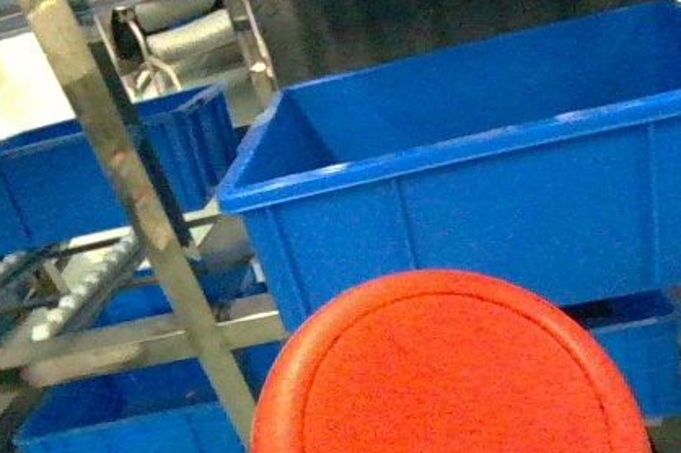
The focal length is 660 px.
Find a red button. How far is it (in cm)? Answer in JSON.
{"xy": [452, 447], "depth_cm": 6.4}
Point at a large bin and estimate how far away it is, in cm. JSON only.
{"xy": [632, 149], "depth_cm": 47.0}
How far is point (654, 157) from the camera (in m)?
0.471
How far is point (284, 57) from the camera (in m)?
0.800
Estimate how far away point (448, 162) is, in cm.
46.5
